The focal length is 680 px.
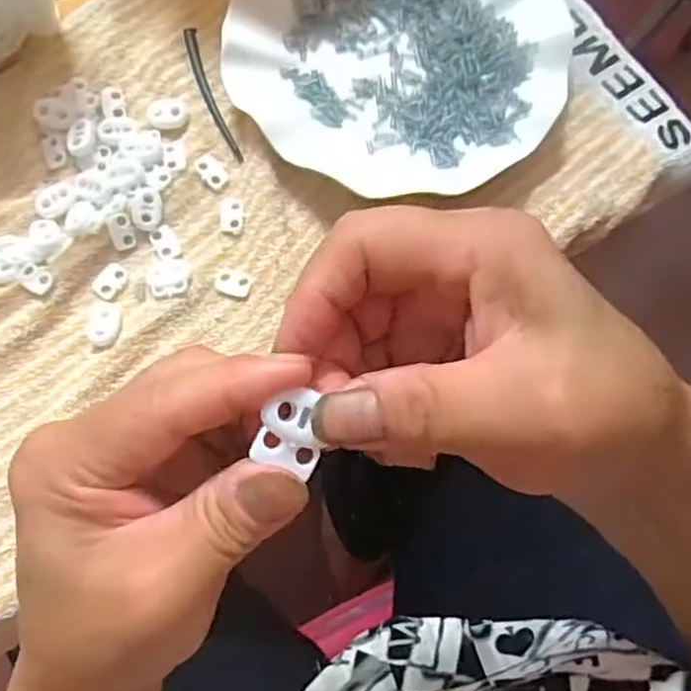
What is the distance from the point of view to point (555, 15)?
39.2 cm

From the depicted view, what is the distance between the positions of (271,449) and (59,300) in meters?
0.21

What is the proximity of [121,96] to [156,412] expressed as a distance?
10.37 inches

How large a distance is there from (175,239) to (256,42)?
4.71 inches

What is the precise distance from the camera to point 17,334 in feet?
1.08

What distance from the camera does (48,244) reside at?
33.8cm

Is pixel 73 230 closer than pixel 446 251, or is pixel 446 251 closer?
pixel 446 251

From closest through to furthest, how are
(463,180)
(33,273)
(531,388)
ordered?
(531,388) < (33,273) < (463,180)

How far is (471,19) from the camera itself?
403 millimetres

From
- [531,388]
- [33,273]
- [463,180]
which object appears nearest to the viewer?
[531,388]

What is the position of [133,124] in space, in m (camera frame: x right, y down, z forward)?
(-0.117, -0.122, 0.367)

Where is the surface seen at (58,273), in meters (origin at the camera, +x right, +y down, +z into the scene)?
(-0.146, -0.037, 0.335)

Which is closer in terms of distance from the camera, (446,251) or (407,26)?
(446,251)

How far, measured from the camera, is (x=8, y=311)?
33.2 cm

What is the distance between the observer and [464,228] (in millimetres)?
182

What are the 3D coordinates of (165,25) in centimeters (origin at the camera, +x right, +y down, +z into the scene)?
(-10.5, -18.5, 38.9)

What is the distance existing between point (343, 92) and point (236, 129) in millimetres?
64

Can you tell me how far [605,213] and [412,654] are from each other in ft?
0.85

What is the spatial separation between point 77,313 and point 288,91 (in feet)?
0.55

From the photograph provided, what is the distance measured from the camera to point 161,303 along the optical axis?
0.34 m

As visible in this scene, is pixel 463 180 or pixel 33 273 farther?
pixel 463 180

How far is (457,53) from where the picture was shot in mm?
396

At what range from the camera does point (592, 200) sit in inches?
15.48
